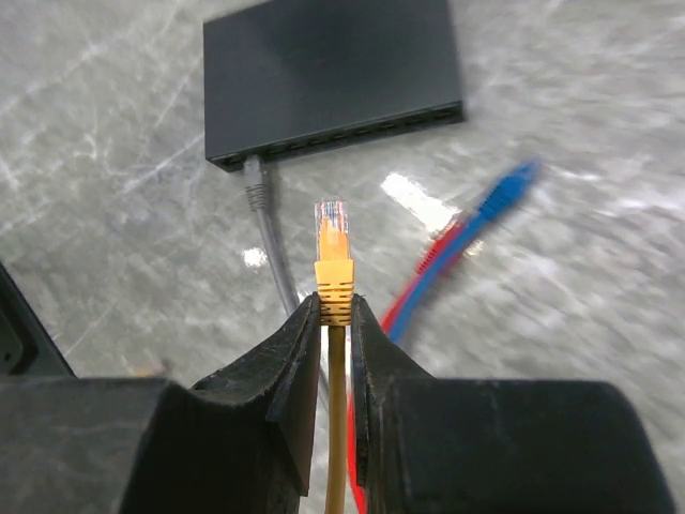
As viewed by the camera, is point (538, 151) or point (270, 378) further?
point (538, 151)

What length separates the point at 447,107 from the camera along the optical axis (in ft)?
0.73

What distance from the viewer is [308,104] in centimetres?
24.7

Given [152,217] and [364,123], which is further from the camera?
[152,217]

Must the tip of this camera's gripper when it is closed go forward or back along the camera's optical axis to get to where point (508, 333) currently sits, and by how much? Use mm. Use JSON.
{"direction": "forward", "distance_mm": 69}

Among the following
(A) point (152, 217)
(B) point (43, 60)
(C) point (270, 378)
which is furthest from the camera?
(B) point (43, 60)

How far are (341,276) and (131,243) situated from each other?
0.23m

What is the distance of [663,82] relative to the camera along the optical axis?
21.6 cm

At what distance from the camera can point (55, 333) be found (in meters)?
0.31

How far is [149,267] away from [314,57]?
0.18m

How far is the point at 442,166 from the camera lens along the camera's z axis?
243 millimetres

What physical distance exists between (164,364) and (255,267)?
0.296 feet

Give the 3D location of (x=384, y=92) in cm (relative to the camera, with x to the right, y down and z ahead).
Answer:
(1.9, -9.0, 23.5)

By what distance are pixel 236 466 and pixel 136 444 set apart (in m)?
0.03

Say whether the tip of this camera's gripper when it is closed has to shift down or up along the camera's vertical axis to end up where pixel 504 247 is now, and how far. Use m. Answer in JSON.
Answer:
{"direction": "up", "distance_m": 0.022}

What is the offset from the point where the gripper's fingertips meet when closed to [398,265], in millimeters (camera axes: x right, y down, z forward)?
(33, -13, 92)

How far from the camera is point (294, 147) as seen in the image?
0.26m

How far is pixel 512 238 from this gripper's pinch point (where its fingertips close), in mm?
122

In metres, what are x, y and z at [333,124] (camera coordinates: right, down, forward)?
(-0.010, -0.074, 0.241)

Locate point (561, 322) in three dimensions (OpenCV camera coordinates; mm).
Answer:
(106, 34, 212)

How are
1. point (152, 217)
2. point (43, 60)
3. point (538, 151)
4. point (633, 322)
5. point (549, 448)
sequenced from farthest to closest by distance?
1. point (43, 60)
2. point (152, 217)
3. point (538, 151)
4. point (633, 322)
5. point (549, 448)

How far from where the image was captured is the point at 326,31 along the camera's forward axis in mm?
251

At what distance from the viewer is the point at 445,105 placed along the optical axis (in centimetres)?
22.4

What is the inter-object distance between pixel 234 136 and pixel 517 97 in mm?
168

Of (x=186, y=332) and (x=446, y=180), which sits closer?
(x=446, y=180)

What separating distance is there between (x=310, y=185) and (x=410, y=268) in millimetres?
82

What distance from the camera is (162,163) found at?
304 millimetres
